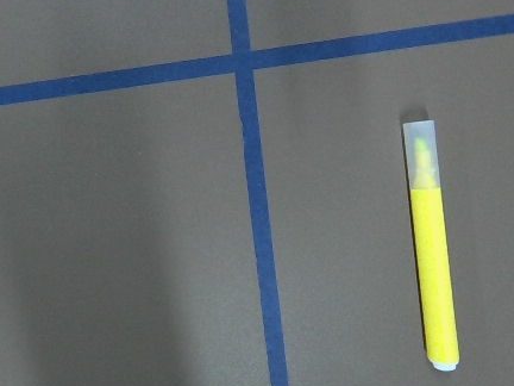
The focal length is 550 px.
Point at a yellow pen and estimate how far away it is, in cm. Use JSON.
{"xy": [434, 281], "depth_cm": 29.4}
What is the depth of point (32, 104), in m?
0.307
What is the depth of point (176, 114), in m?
0.303
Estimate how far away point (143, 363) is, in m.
0.314
